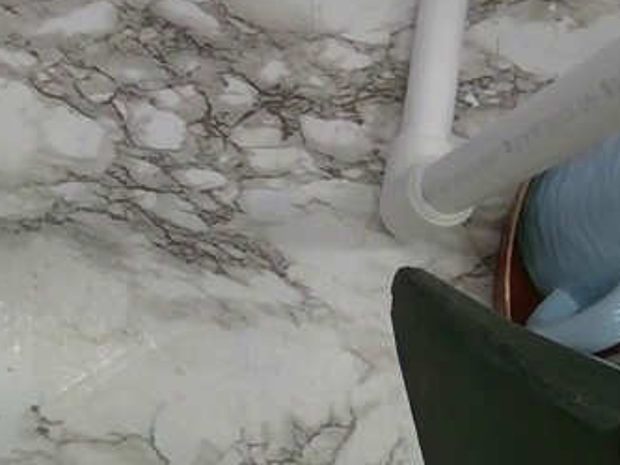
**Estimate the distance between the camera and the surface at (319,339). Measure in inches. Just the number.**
14.1

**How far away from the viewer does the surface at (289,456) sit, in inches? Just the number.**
13.5

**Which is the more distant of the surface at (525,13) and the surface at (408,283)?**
surface at (525,13)

